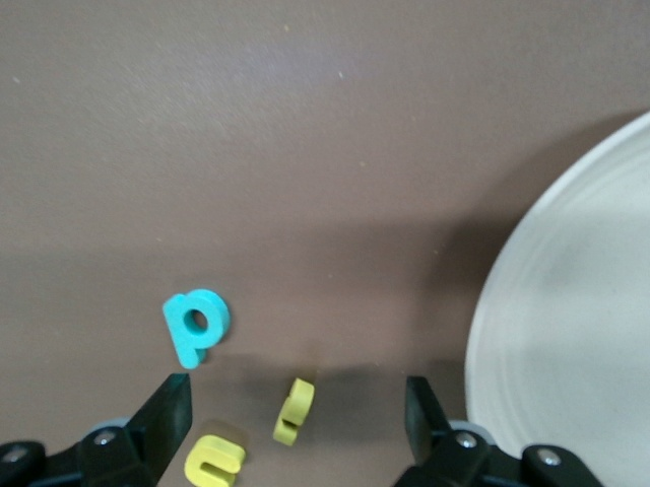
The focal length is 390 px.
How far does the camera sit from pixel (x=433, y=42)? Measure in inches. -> 5.6 inches.
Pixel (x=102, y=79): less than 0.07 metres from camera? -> No.
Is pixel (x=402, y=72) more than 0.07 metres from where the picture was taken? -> Yes.
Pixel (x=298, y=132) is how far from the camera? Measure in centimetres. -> 15.4 centimetres.
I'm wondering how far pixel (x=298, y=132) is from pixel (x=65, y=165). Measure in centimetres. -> 10.1 centimetres.
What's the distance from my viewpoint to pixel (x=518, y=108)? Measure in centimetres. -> 14.5 centimetres.
